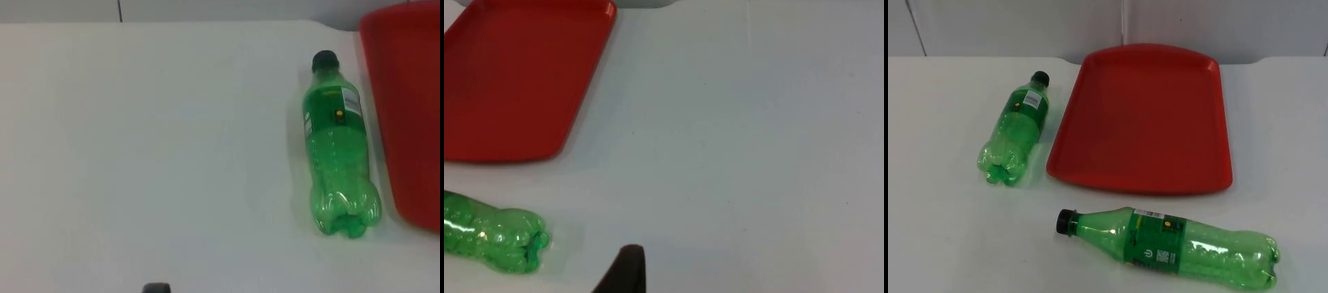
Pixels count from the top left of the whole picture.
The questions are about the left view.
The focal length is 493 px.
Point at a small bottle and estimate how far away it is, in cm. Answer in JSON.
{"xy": [337, 148], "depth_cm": 48.1}
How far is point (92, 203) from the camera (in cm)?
50.8
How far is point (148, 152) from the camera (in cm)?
55.2
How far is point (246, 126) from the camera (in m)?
0.574
